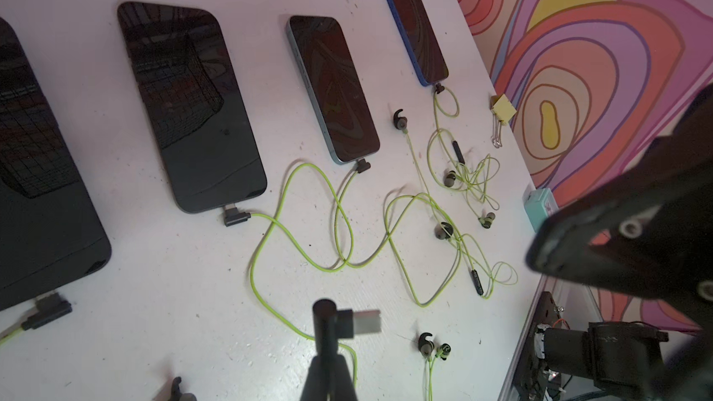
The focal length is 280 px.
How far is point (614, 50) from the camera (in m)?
0.464
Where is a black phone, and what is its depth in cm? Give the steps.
Position in the image: (181, 65)
Endpoints: (147, 112), (237, 85)
Size in pixels = √((237 - 147)² + (112 - 85)²) = 94 px
Physical size ≈ 7.3 cm
Distance = focal length × physical size / size in pixels = 280 × 7.3 / 94 = 21.7 cm
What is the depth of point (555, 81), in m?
0.532
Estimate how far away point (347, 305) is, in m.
0.269
